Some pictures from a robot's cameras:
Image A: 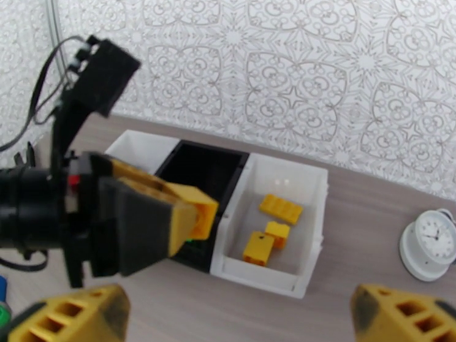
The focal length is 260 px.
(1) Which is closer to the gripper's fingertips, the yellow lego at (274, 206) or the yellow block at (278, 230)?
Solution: yellow block
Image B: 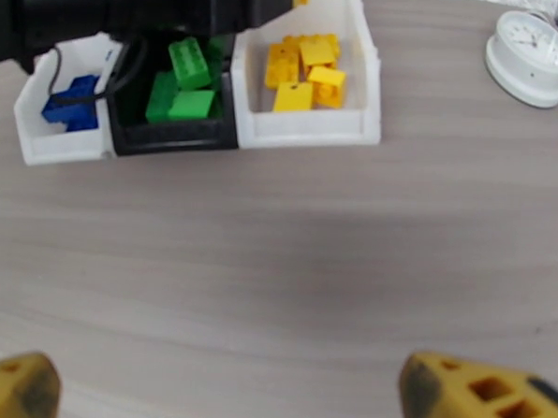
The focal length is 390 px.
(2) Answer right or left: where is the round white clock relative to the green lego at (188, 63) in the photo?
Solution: right
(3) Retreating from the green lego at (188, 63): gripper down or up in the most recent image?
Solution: down
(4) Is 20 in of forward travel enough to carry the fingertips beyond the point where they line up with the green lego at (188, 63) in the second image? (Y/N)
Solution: Y
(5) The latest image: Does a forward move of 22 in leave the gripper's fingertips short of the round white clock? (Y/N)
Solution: N
